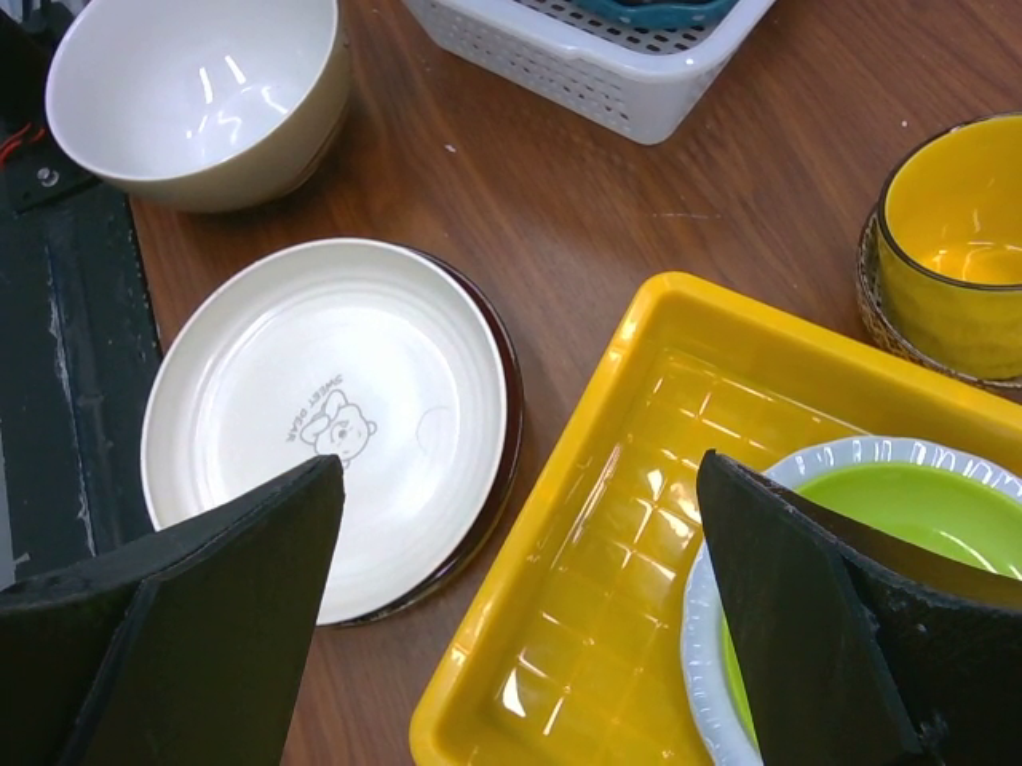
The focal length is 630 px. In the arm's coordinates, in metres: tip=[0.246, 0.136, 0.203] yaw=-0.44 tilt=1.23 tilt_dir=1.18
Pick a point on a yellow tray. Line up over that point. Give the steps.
Yellow tray: pixel (559, 671)
Spot straight below the gripper: (573, 549)
Offset right in the image ≈ -0.008 m
Offset up in the image ≈ -0.058 m
Image right, in the arm's axes = (cos(yaw), sin(yaw)) = (cos(-0.44), sin(-0.44)) = (0.905, -0.426)
Image up, in the arm's axes = (-sin(yaw), cos(yaw)) = (0.426, 0.905)
Move = offset right × image right + offset up × image up = -0.008 × (0.905, -0.426) + (-0.058) × (0.426, 0.905) = (-0.032, -0.049) m
Goal = tip + move = (0.246, 0.136) + (-0.032, -0.049) = (0.214, 0.087) m
Length of the move = √((-0.032)² + (-0.049)²) = 0.059 m
Lined up before moving (within 0.02 m)? 0.059 ≥ 0.02, so no
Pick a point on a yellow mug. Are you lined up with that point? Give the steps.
Yellow mug: pixel (949, 211)
Spot straight below the gripper: (573, 549)
Offset right in the image ≈ 0.184 m
Offset up in the image ≈ 0.145 m
Image right, in the arm's axes = (cos(yaw), sin(yaw)) = (cos(-0.44), sin(-0.44)) = (0.905, -0.426)
Image up, in the arm's axes = (-sin(yaw), cos(yaw)) = (0.426, 0.905)
Move = offset right × image right + offset up × image up = 0.184 × (0.905, -0.426) + 0.145 × (0.426, 0.905) = (0.228, 0.053) m
Goal = tip + move = (0.246, 0.136) + (0.228, 0.053) = (0.474, 0.189) m
Length of the move = √(0.228² + 0.053²) = 0.234 m
Lined up (within 0.02 m)? 0.234 ≥ 0.02, so no
